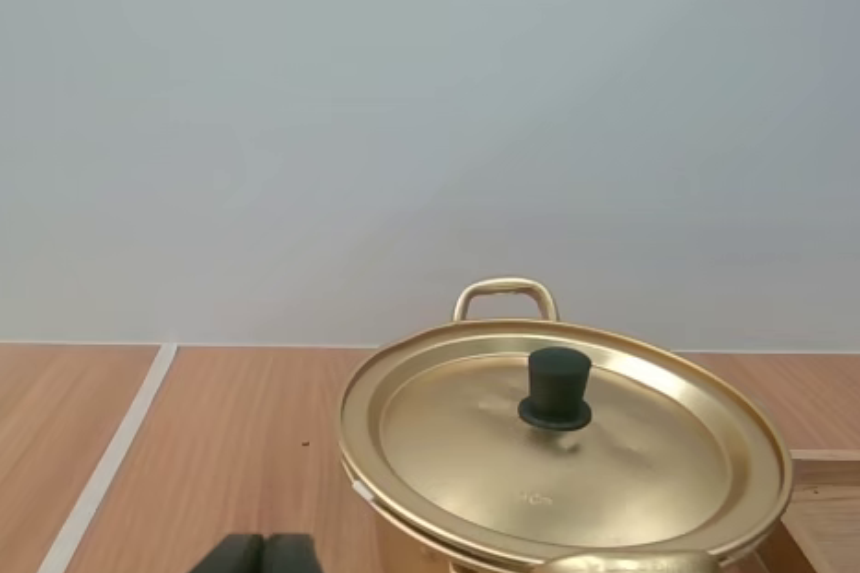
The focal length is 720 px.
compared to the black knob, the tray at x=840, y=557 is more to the right in this shot.
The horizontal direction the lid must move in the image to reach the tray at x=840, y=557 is right.
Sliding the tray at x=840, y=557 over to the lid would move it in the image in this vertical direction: up.
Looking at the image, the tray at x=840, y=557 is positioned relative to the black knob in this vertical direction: down.
